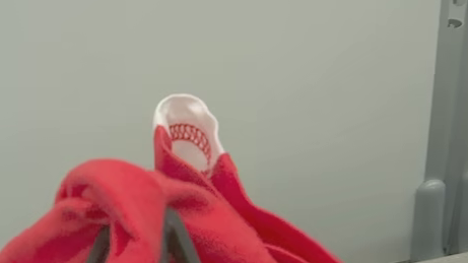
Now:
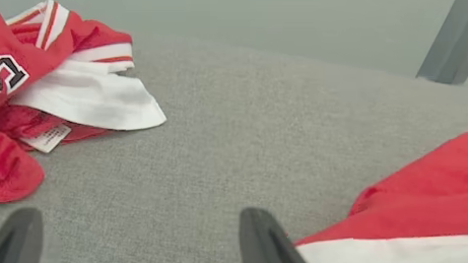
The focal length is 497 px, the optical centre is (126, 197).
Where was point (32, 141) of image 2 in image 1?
out of view
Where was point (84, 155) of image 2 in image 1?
out of view
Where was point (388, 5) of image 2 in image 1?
[365, 140]
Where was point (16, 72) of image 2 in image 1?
out of view
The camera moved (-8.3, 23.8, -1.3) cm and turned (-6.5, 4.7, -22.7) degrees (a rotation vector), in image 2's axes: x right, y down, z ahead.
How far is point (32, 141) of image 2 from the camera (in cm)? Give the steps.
Same point in image 1: out of view, so can't triangulate
Estimated depth ≈ 31.4 cm
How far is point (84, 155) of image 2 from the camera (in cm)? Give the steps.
Same point in image 1: out of view, so can't triangulate
Estimated depth ≈ 31.3 cm
